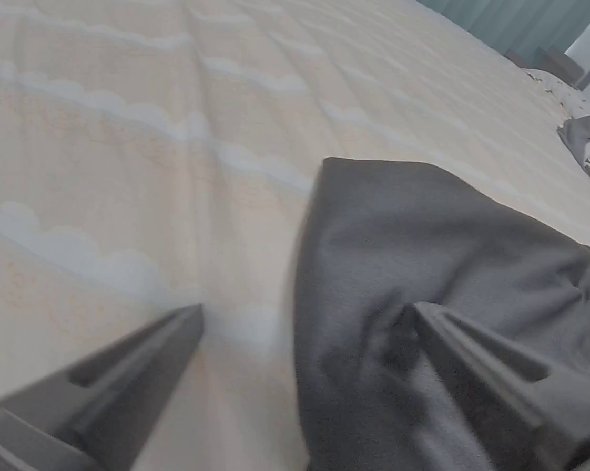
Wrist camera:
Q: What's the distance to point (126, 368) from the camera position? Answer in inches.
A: 2.6 inches.
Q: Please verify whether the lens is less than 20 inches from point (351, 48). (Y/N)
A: Y.
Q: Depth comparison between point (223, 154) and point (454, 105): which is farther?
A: Point (454, 105).
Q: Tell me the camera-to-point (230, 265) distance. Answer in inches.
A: 4.3 inches.
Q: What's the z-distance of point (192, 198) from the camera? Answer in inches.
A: 4.5 inches.
